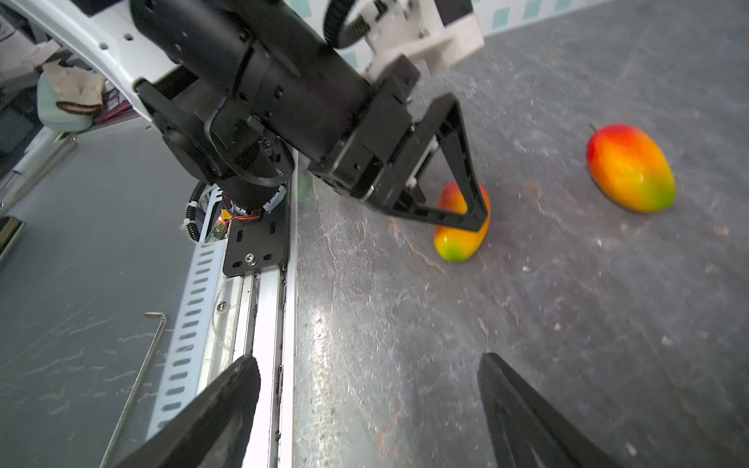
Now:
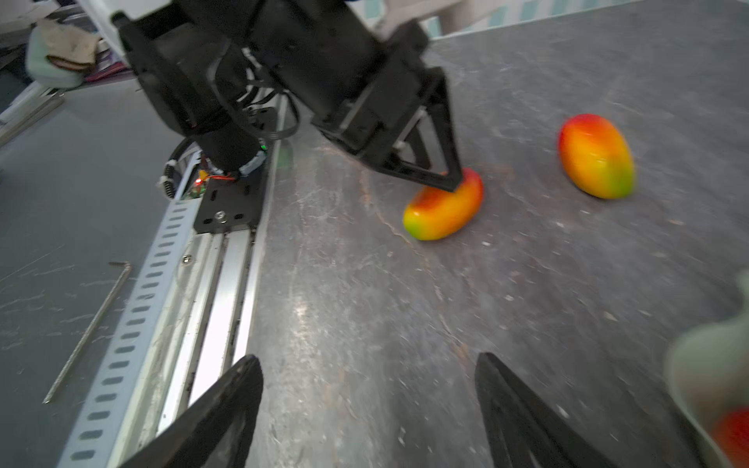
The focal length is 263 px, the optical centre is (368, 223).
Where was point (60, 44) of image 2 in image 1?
[68, 88]
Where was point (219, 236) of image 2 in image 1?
[250, 278]
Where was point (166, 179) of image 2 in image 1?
[189, 221]
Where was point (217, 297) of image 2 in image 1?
[256, 344]
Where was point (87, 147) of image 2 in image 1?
[105, 192]
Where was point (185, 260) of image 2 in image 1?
[220, 307]
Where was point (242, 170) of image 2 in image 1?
[265, 207]
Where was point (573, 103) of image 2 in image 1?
[595, 107]
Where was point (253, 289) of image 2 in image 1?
[292, 334]
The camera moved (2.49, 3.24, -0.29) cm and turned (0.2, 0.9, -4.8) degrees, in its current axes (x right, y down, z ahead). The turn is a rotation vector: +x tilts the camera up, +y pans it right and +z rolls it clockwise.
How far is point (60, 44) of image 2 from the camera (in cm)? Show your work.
Match in image 1: (68, 88)
Lens distortion: small, but non-square pixels can throw off triangulation
Estimated depth ~ 52.8 cm
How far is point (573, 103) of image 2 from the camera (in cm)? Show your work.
Match in image 1: (595, 107)
Lens distortion: small
Corrected for the turn = (595, 107) rotated by (-0.2, -0.9, 4.8) degrees = (596, 129)
Disparity in y = 129 - 103 = 26 px
Pixels from centre = 129 - 223 = -94 px
Depth = (focal length * move down - pixels from centre * move ahead) / disparity = (263 * 3.24 - (-94) * (-0.29)) / 26 = (852.12 - 27.26) / 26 = 824.86 / 26 = 31.7 cm
